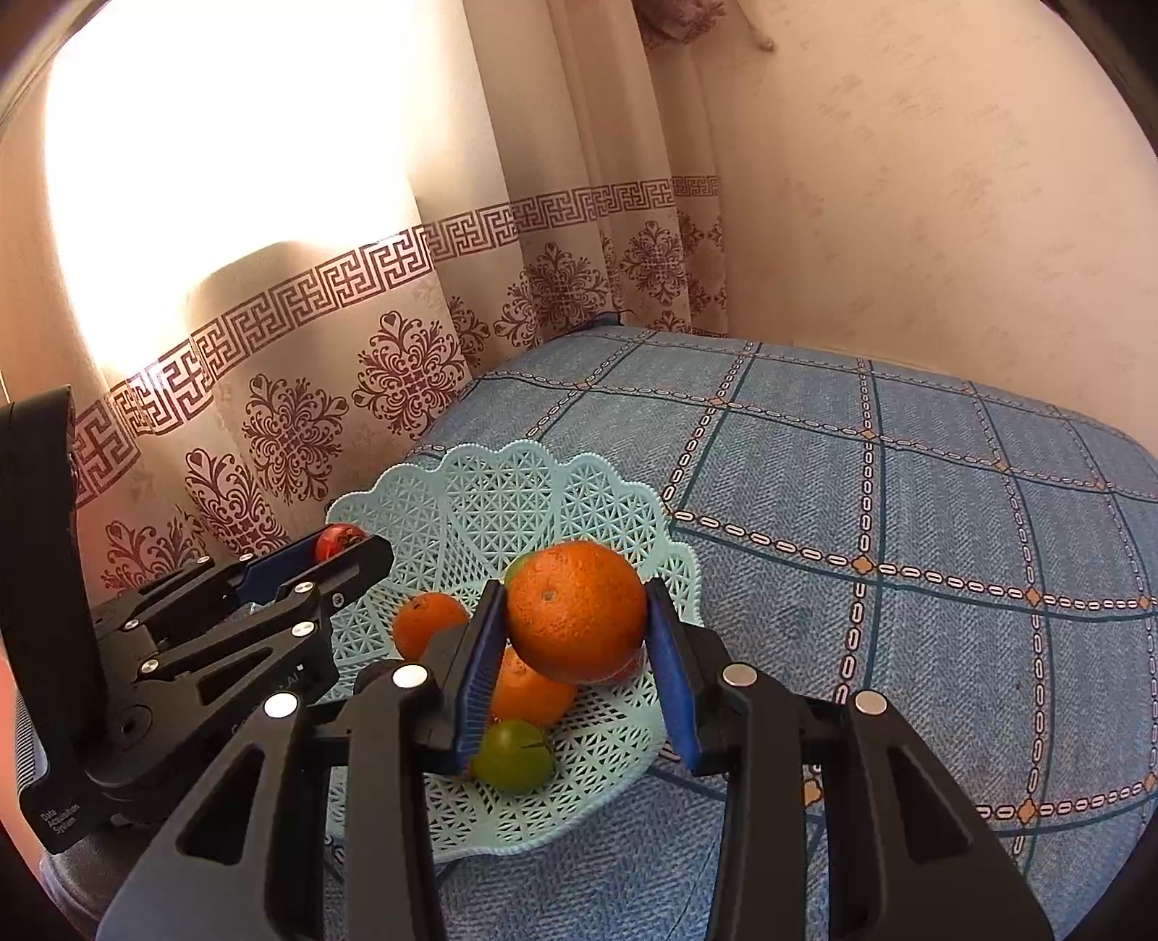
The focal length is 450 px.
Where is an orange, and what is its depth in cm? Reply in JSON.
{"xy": [577, 602], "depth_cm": 10.0}
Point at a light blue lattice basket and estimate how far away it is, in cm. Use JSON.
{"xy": [460, 520], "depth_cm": 25.9}
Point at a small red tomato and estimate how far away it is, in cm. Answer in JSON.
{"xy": [335, 537], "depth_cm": 16.2}
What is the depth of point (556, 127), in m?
0.435
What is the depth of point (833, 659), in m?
0.172
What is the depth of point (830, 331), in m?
0.888
